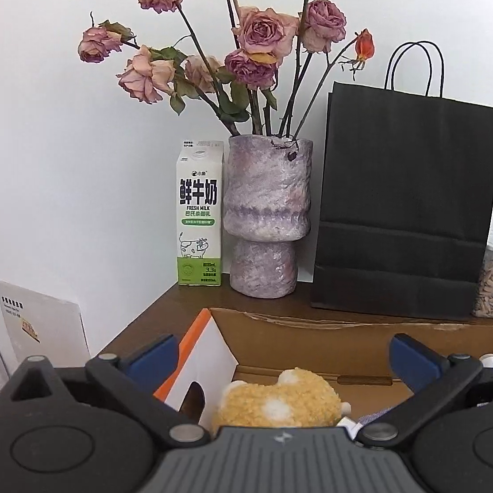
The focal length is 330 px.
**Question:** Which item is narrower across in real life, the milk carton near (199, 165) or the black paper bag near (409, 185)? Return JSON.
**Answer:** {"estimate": "milk carton"}

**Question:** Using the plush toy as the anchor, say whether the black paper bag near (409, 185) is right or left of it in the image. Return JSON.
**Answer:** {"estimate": "right"}

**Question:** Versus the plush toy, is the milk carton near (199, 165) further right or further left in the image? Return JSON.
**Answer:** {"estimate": "left"}

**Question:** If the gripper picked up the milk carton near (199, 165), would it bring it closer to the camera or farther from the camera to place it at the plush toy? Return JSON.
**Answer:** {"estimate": "closer"}

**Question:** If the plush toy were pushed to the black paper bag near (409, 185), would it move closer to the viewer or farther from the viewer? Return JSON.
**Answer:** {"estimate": "farther"}

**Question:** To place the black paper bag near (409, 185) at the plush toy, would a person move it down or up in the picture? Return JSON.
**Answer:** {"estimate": "down"}

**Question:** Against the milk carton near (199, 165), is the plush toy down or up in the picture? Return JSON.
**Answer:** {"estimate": "down"}

